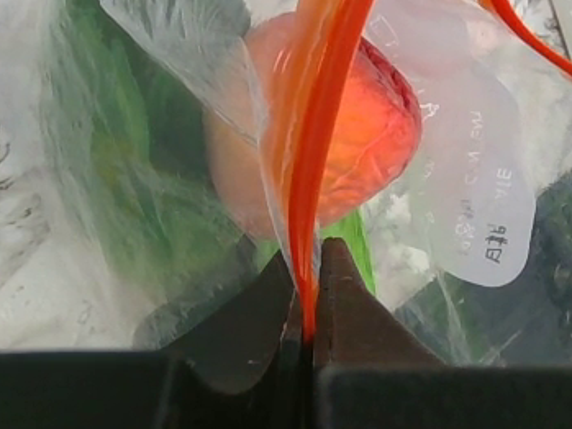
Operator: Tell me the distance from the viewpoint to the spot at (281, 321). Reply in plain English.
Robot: The spot at (281, 321) has a depth from the camera of 9.3 cm.
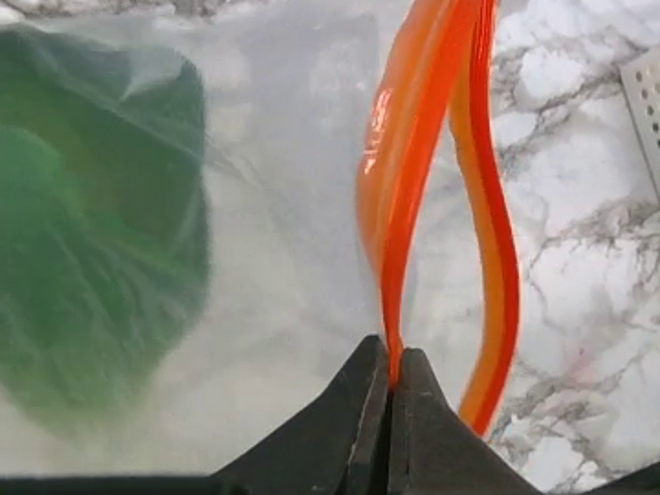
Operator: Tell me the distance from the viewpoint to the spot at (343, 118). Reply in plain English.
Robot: The spot at (343, 118) has a depth from the camera of 49.1 cm.
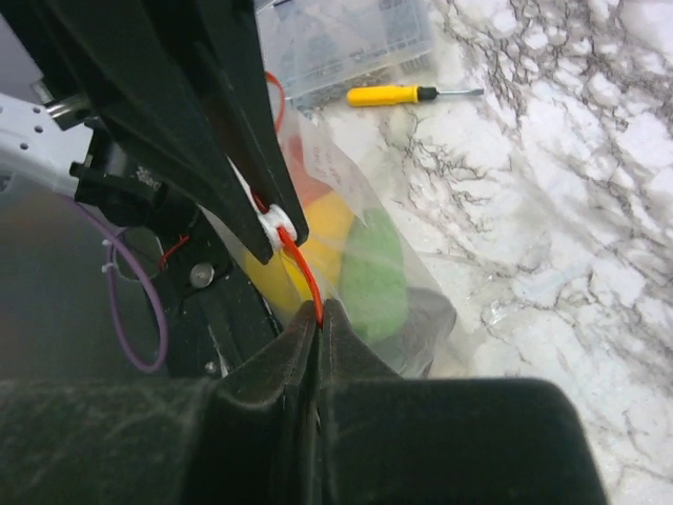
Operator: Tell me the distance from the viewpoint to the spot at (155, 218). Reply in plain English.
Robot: The spot at (155, 218) has a depth from the camera of 43.7 cm.
